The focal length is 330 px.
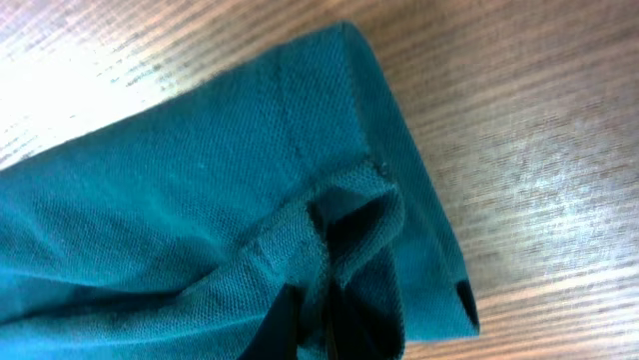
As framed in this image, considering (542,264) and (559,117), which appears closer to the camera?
(559,117)

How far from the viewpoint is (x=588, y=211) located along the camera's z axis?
0.109m

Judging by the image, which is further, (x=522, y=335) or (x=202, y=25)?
(x=522, y=335)

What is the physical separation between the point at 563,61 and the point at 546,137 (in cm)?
2.3

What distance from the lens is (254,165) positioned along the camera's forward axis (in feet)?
0.315

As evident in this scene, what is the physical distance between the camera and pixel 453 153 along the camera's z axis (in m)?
0.108

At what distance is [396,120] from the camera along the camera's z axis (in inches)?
3.89

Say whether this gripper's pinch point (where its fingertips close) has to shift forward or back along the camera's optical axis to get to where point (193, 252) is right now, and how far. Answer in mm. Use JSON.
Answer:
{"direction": "forward", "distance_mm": 24}

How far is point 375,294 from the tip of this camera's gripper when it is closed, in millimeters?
18

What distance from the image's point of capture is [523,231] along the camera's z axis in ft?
0.380

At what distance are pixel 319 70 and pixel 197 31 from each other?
0.160ft

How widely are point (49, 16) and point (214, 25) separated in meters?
0.060

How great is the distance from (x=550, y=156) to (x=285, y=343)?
0.100m

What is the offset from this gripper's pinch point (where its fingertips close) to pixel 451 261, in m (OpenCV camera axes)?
(0.048, -0.005, 0.020)

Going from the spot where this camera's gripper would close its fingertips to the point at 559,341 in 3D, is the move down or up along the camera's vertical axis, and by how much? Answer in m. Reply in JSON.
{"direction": "down", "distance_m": 0.033}

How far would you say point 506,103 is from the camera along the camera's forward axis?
100 mm

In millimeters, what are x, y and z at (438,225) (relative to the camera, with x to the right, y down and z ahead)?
(42, 16, 111)

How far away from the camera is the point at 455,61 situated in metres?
0.097

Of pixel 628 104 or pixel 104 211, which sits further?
pixel 104 211

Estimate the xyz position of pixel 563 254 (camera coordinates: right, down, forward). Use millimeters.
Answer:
(90, 28, 117)

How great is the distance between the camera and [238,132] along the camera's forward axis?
93 millimetres

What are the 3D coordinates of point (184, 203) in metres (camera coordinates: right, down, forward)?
(-0.044, 0.008, 0.108)

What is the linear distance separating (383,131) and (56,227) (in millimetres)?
125

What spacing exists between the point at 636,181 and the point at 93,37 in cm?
18.7

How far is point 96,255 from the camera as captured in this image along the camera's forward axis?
0.123 m
